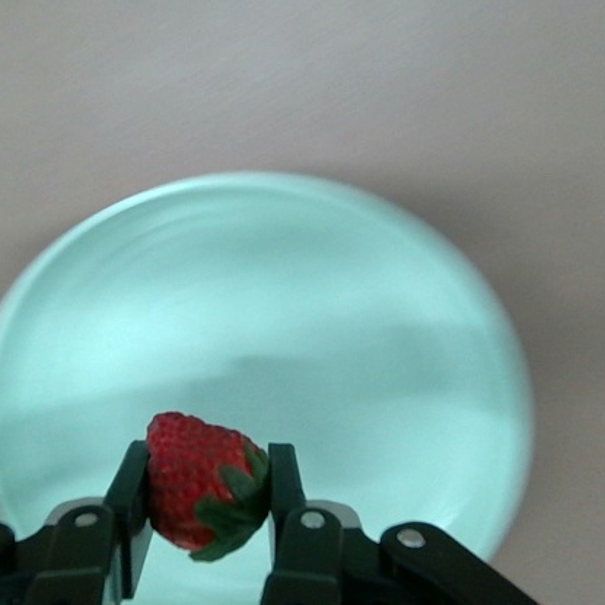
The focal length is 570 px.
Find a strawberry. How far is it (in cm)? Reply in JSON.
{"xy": [207, 473], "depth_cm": 13.1}
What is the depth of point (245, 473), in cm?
13.3
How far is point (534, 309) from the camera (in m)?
0.215
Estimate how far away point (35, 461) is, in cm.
22.3
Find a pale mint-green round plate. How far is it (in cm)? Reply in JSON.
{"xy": [279, 306], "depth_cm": 21.6}
